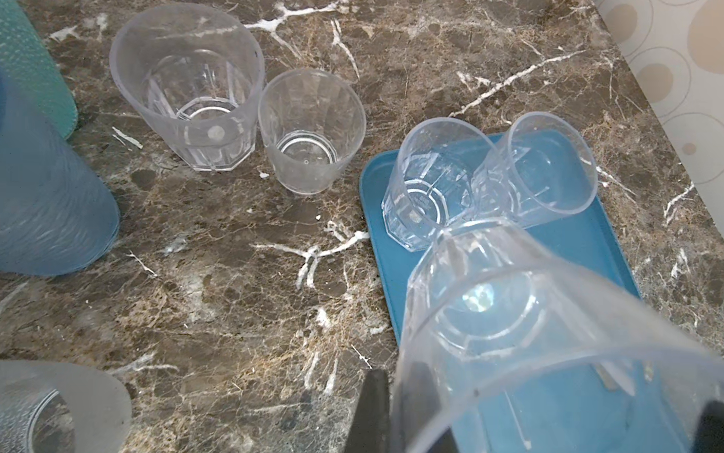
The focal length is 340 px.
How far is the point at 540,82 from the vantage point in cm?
40.9

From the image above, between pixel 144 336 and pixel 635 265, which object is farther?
pixel 635 265

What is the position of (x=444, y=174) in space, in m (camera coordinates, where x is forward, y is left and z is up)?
(0.298, -0.075, 0.044)

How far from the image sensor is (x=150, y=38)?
22.7 cm

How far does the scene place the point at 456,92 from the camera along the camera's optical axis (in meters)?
0.373

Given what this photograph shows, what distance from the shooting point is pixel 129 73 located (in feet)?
0.716

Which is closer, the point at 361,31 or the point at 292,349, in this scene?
the point at 292,349

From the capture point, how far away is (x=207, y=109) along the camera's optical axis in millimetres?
300

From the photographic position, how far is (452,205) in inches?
12.36

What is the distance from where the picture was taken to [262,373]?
0.268m

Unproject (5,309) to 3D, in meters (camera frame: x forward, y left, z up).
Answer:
(0.247, 0.222, -0.047)

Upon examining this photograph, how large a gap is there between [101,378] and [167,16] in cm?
20.8

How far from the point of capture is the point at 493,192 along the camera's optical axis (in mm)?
265

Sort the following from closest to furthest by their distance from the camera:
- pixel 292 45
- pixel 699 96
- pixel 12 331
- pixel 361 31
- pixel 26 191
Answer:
pixel 26 191, pixel 12 331, pixel 292 45, pixel 361 31, pixel 699 96

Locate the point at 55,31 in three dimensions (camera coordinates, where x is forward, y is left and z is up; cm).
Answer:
(29.4, 24.6, 14.9)

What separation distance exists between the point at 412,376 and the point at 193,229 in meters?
0.239

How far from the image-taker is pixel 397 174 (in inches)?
9.23

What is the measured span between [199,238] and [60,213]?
9.2cm

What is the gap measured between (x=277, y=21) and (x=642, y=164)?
475mm

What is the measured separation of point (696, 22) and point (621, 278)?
389 millimetres

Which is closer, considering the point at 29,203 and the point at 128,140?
the point at 29,203

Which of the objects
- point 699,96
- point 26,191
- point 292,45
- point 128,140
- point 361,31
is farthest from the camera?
point 699,96

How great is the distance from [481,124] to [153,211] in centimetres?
31.9
